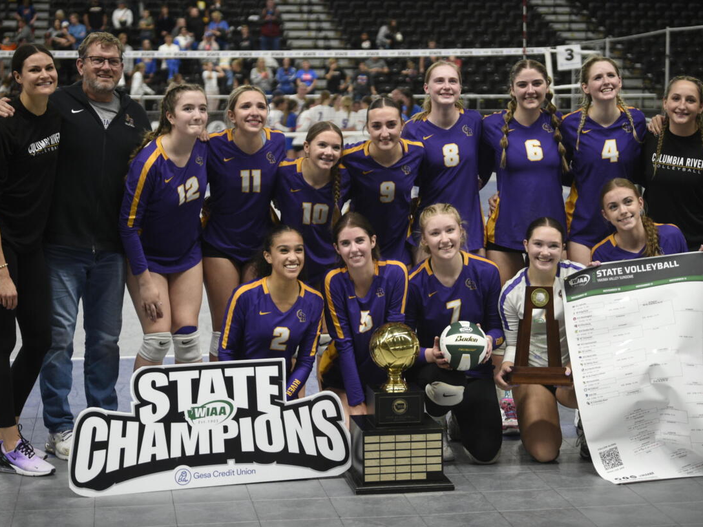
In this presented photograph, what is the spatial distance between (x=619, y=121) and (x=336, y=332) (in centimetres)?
186

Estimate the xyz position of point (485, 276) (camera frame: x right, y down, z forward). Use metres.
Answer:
(0.63, 0.06, 4.17)

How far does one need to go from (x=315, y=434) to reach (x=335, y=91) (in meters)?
10.7

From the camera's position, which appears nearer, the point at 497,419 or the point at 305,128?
the point at 497,419

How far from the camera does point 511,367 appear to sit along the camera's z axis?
3.92 meters

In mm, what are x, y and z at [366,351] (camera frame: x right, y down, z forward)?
(72, 416, 4191)

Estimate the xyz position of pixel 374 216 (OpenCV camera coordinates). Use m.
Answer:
(0.12, -0.24, 4.57)

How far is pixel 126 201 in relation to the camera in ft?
13.1

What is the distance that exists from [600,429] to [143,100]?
10.6 m

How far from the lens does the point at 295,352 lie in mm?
4193

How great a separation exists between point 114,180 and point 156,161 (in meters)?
0.21

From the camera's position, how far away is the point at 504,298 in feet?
13.6

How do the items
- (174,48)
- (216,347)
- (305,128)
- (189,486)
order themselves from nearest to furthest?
(189,486)
(216,347)
(305,128)
(174,48)

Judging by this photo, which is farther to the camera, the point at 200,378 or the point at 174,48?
the point at 174,48

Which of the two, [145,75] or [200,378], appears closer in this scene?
[200,378]

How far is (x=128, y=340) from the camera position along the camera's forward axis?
6156 mm

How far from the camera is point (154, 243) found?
13.7 feet

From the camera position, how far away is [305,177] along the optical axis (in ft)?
14.5

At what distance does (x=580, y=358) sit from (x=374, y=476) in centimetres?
103

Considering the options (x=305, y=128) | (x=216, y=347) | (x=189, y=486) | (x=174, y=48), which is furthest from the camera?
(x=174, y=48)

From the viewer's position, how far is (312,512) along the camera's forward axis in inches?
133

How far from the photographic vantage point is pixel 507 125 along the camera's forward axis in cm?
461

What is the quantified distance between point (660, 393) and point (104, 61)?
2.85m
